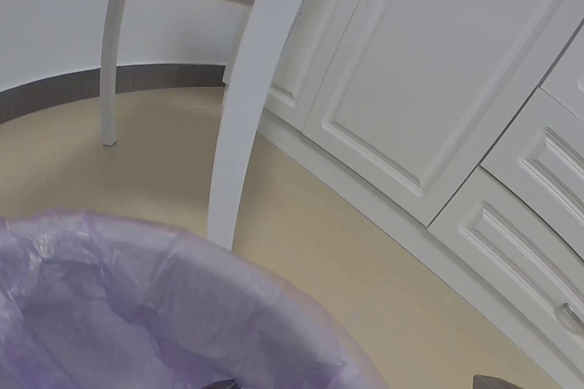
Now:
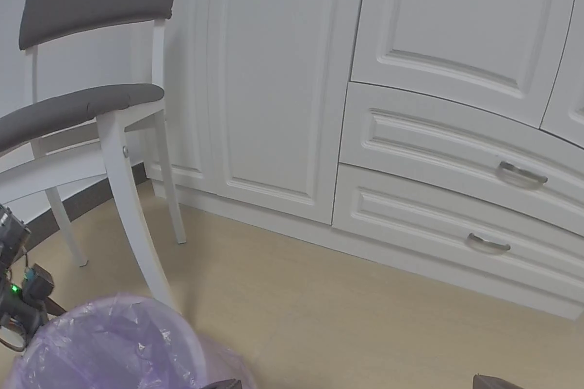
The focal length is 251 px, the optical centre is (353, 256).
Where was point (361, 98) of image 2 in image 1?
[542, 111]
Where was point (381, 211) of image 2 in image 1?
[492, 239]
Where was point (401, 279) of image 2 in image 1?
[472, 317]
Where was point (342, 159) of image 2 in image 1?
[484, 164]
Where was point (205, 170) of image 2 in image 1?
[301, 99]
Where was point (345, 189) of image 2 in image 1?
[468, 197]
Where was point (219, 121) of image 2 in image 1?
[351, 52]
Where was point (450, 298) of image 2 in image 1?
[511, 357]
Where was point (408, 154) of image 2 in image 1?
[557, 195]
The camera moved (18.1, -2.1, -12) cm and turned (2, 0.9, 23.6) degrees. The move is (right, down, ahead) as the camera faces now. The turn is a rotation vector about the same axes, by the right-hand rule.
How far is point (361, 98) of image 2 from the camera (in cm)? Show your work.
Match in image 1: (542, 111)
Lens distortion: too large to triangulate
Depth ≈ 47.2 cm
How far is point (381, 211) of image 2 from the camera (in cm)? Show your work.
Match in image 1: (492, 239)
Lens distortion: too large to triangulate
Depth ≈ 61.3 cm
